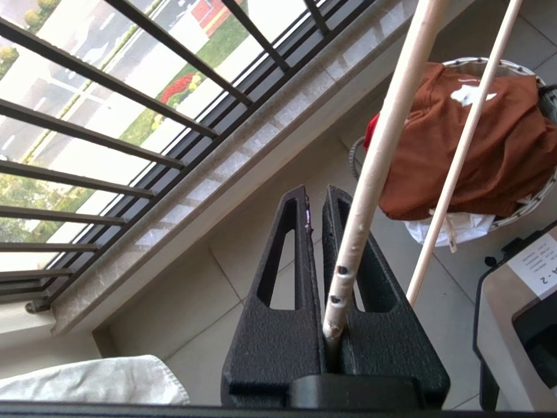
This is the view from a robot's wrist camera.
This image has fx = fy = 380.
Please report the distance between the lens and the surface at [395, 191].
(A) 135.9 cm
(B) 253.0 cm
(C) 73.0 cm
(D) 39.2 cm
(C)
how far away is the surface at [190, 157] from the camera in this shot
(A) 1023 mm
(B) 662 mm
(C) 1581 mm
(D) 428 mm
(A)
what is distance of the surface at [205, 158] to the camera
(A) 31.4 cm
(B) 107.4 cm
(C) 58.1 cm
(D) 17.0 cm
(B)
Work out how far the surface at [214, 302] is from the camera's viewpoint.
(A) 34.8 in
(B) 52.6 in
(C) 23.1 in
(B)
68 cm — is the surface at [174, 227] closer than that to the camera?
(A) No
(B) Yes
(A)
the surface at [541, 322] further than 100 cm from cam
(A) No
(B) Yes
(A)
